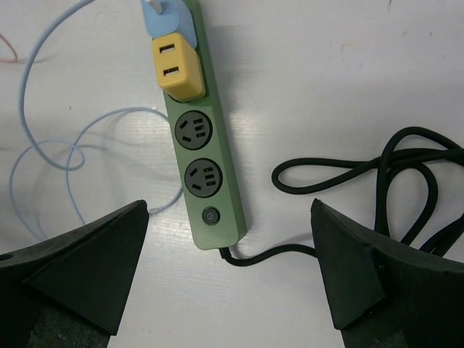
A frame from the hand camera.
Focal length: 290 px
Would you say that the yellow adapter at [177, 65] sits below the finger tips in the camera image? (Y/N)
N
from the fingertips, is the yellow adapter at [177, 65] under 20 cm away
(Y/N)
Y
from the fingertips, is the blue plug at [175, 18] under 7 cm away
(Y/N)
N
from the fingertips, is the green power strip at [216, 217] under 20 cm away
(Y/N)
Y
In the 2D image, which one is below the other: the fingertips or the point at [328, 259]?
the point at [328, 259]
